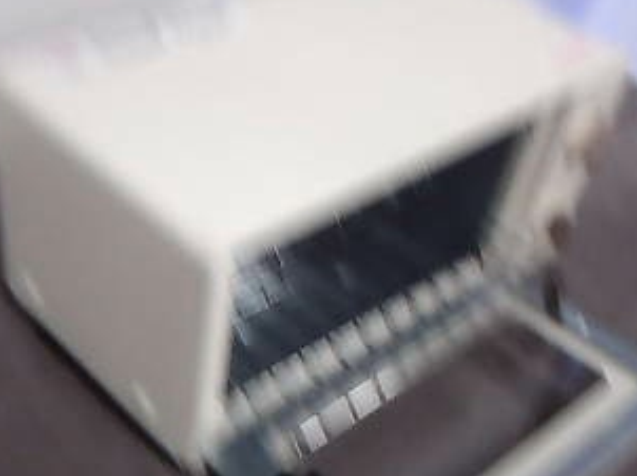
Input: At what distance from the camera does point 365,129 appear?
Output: 533 millimetres or so.
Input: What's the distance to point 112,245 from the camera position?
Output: Around 502 millimetres.
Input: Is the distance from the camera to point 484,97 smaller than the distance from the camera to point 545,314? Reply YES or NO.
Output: YES
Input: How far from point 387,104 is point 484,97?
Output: That's roughly 62 millimetres.
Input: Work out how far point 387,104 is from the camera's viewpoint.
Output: It's about 557 millimetres away.
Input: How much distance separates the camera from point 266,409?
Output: Looks like 580 millimetres.
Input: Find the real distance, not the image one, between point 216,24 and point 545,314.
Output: It's about 303 millimetres.
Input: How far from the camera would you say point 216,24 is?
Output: It's roughly 603 millimetres from the lens.
